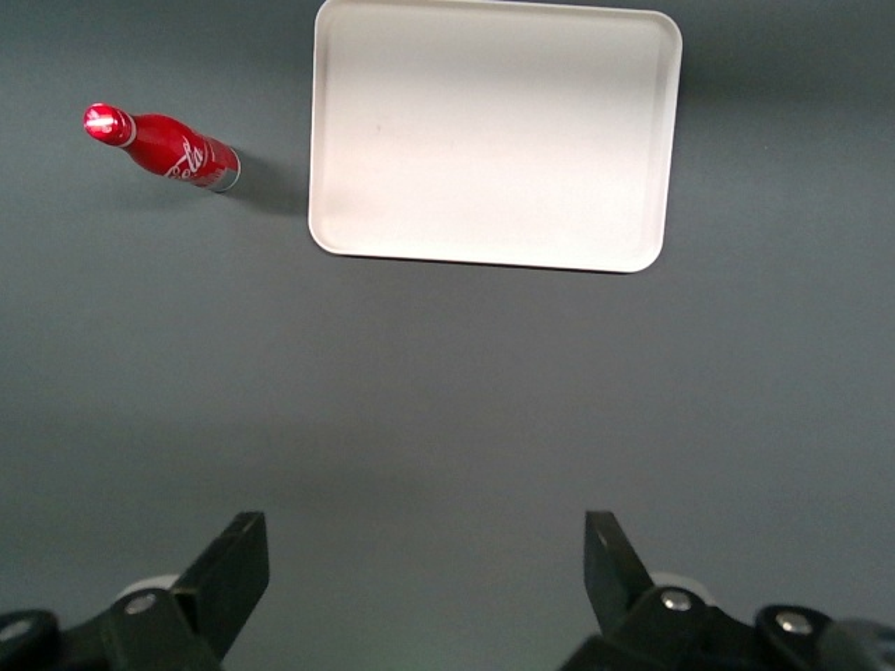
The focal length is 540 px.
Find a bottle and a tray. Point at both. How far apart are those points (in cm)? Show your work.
Bottle: at (162, 146), depth ~ 45.7 cm
Tray: at (485, 132), depth ~ 57.0 cm
Gap across the image ~ 28.8 cm
Depth gap = 57.0 - 45.7 = 11.3 cm
Straight-line distance = sqrt(gap across the image**2 + depth gap**2) = sqrt(28.8**2 + 11.3**2) = 30.9 cm
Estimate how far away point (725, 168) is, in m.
0.571
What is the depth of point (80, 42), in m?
0.564
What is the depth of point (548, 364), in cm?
59.5
